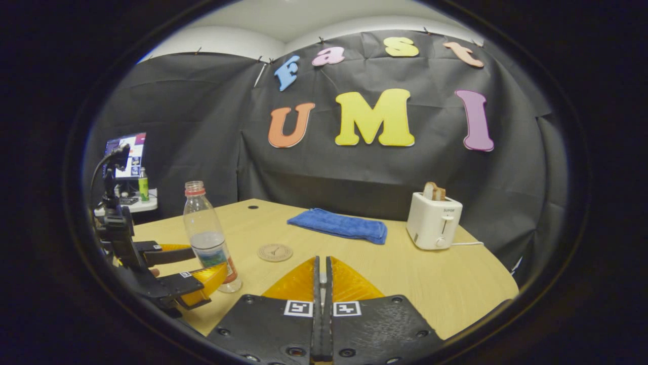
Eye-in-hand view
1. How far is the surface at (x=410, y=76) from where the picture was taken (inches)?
around 20 inches
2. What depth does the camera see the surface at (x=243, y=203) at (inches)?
around 33 inches
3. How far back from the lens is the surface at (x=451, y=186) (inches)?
around 19 inches
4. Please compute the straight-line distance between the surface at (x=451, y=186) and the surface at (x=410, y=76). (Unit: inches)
around 23 inches
